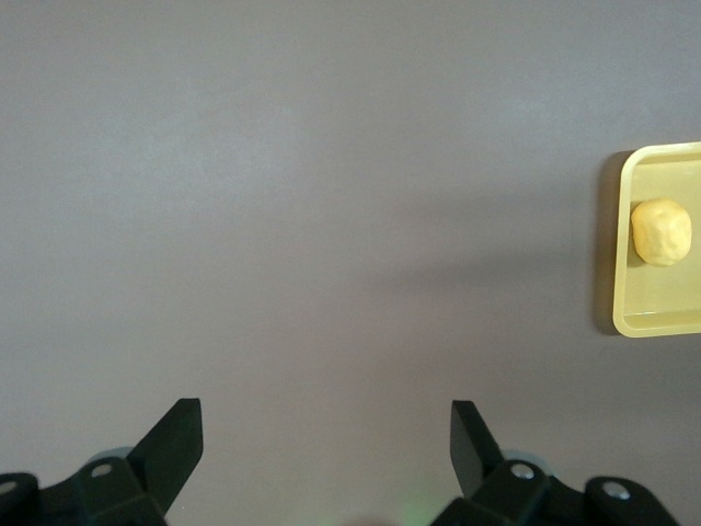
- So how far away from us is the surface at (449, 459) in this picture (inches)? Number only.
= 25.2
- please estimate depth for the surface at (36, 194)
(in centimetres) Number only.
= 56.4
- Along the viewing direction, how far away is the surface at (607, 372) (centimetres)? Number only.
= 61.7
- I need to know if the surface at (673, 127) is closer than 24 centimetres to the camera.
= no
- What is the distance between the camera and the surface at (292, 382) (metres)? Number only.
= 0.616
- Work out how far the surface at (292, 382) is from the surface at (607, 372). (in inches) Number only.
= 18.1
